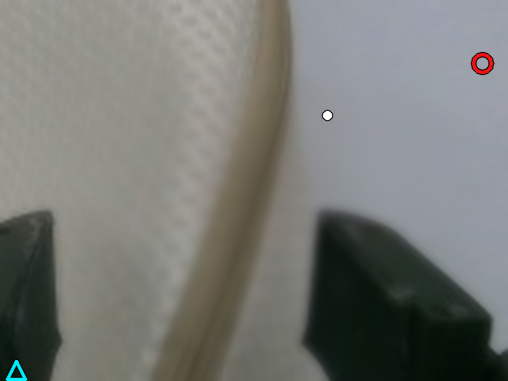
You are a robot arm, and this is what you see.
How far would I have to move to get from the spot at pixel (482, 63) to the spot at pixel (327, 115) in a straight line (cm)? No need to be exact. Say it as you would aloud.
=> six centimetres
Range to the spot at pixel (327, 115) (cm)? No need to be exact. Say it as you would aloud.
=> twenty-three centimetres
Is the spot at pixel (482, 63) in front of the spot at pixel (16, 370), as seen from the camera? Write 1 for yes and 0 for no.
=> 0
